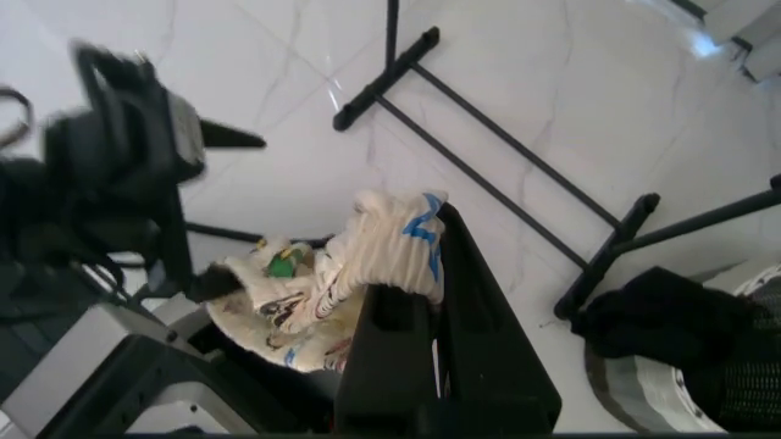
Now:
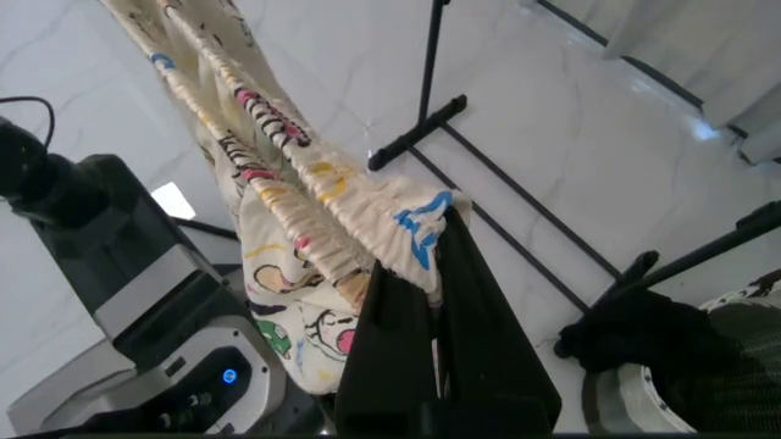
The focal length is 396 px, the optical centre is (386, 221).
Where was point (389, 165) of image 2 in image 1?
[358, 121]
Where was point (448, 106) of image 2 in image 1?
[418, 43]
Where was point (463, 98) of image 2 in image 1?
[434, 31]
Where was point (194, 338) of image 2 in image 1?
[141, 420]
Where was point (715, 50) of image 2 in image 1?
out of view
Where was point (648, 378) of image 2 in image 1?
[680, 382]
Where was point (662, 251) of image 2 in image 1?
[663, 194]
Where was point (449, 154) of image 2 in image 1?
[424, 101]
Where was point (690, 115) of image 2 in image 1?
[689, 28]
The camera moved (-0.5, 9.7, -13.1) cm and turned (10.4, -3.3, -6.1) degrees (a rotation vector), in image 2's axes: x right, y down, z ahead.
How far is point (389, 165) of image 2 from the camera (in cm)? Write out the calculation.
In image 1: (358, 121)
Lens distortion: small
With the camera's turn undone = (358, 121) rotated by (-10.4, 3.3, 6.1) degrees = (388, 194)
Shift in y = 194 - 165 = 29 px
Pixels from centre = 194 - 221 = -27 px
Depth = (focal length · move down - pixels from centre · move ahead) / shift = (396 · 9.7 - (-27) · (-13.1)) / 29 = (3841.2 - 353.7) / 29 = 3487.5 / 29 = 120.3 cm
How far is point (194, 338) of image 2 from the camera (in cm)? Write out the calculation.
In image 1: (141, 420)
Lens distortion: small
With the camera's turn undone = (141, 420) rotated by (-10.4, 3.3, 6.1) degrees = (122, 481)
Shift in y = 481 - 338 = 143 px
Pixels from centre = 481 - 221 = 260 px
Depth = (focal length · move down - pixels from centre · move ahead) / shift = (396 · 9.7 - 260 · (-13.1)) / 143 = (3841.2 - (-3406)) / 143 = 7247.2 / 143 = 50.7 cm
